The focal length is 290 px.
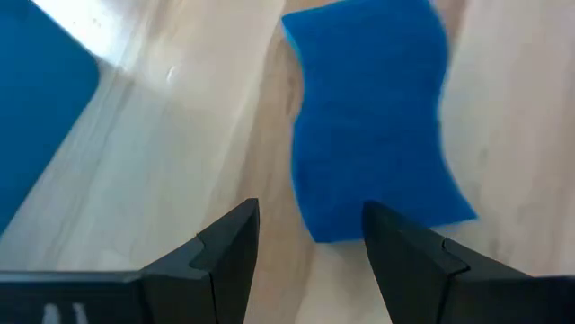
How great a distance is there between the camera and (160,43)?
0.166 m

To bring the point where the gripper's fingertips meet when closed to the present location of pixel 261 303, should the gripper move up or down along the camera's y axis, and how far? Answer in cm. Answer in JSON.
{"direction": "down", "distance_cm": 4.5}

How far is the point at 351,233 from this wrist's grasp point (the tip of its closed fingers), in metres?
0.025

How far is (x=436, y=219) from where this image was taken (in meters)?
0.120

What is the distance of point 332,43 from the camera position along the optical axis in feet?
0.448

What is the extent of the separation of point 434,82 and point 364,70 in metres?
0.031

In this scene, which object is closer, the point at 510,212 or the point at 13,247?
the point at 510,212

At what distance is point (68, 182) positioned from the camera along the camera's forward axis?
0.520 feet

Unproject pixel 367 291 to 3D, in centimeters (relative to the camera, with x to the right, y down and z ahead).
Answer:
(3.5, 5.6, 12.9)

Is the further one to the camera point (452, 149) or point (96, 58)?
point (96, 58)

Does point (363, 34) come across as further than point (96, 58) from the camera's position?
No

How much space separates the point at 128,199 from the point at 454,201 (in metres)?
0.156

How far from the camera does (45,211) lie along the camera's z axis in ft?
0.516

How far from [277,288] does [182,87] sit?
0.379 feet

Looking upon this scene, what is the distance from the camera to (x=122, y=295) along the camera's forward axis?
0.034m

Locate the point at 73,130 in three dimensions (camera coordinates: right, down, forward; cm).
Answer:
(-12.3, -1.9, 16.4)

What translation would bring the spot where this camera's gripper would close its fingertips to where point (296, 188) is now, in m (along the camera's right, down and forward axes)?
(-0.007, -0.008, 0.022)

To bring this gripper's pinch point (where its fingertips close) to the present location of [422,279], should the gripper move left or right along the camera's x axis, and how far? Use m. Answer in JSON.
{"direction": "right", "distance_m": 0.022}

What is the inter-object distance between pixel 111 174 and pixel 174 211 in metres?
0.043

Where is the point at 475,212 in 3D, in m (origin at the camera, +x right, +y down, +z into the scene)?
(0.081, 0.021, 0.126)

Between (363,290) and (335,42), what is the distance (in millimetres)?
114

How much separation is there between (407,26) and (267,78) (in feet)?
0.235

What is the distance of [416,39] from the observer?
0.131m

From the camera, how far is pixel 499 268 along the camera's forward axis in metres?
0.061

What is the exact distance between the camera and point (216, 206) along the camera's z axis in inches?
5.72
